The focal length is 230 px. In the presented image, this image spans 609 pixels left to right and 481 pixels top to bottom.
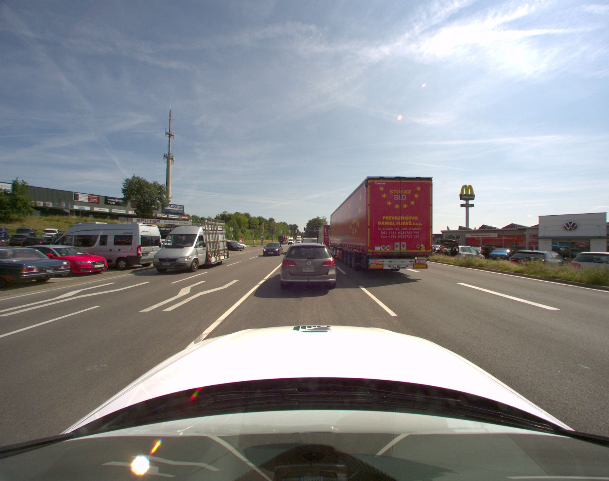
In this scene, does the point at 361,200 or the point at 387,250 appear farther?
the point at 361,200

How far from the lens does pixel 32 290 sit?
7.65m

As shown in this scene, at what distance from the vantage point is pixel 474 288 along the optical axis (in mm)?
7183

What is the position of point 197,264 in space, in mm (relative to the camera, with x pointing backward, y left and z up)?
(-12313, 5994, -1360)

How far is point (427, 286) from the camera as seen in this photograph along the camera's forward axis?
735 centimetres

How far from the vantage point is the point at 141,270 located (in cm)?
1267

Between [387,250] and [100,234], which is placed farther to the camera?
[100,234]

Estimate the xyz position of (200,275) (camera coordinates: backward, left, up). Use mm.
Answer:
(-10648, 5054, -1687)

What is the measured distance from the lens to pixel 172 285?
28.1 ft

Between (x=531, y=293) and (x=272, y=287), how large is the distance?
24.6 feet

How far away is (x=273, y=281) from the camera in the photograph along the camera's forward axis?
859cm

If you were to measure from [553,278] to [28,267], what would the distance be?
18879 millimetres

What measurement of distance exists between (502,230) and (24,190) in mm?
85006

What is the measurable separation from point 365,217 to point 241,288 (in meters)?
5.31

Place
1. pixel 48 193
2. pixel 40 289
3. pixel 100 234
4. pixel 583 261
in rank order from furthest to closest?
pixel 48 193 > pixel 100 234 > pixel 583 261 > pixel 40 289

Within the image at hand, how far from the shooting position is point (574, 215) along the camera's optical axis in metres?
22.8

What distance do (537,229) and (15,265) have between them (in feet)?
131

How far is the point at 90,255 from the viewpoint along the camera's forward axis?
11593mm

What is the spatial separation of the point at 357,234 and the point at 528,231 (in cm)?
2754

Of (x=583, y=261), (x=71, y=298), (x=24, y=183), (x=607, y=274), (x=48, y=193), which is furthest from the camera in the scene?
(x=48, y=193)

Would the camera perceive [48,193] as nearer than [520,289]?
No

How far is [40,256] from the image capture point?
926 cm

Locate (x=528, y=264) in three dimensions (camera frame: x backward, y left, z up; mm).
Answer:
(-9851, -9513, -1090)
